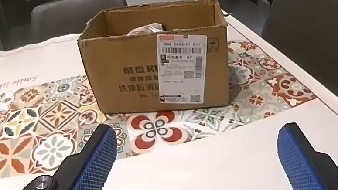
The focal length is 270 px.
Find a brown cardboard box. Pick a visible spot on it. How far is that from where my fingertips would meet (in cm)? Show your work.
Where the fingertips would meet: pixel (199, 129), depth ≈ 12.9 cm
Brown cardboard box: pixel (155, 64), depth ≈ 41.5 cm
Ahead = object depth − fingertip depth = 41.5 − 12.9 = 28.6 cm
Right of the fingertips ≈ -6.4 cm
Down from the fingertips ≈ -2.2 cm
Total distance = √(ahead² + right² + down²) = √(28.6² + (-6.4)² + (-2.2)²) = 29.4 cm
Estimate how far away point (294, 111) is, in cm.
43.3
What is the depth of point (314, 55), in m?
0.594
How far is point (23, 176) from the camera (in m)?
0.331
